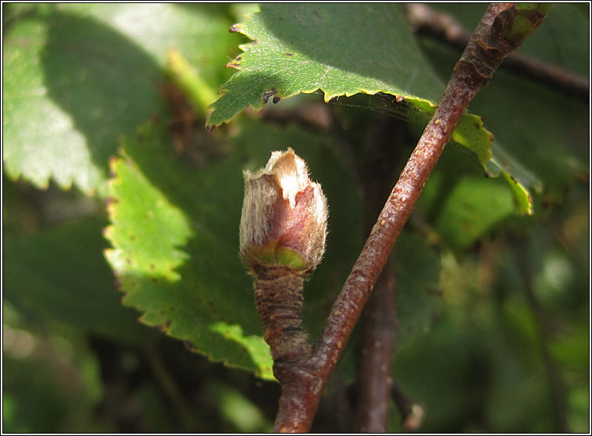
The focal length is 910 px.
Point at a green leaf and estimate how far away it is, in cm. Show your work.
Position in the image: (204, 240)
Edges: (108, 251), (358, 221)
Size in pixels = √((358 − 108)² + (251 − 221)²) = 252 px
Physical size ≈ 2.1 cm
Distance from the camera = focal length × physical size ÷ size in pixels = 910 × 2.1 ÷ 252 = 7.6 cm
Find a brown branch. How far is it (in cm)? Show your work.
Position in the image: (385, 285)
Edges: (373, 430), (385, 116)
Size in pixels = √((385 − 373)² + (430 − 116)²) = 314 px
Physical size ≈ 2.6 cm
Distance from the camera = focal length × physical size ÷ size in pixels = 910 × 2.6 ÷ 314 = 7.5 cm
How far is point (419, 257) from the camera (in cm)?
8.4
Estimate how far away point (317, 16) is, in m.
0.07
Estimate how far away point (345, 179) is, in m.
0.09
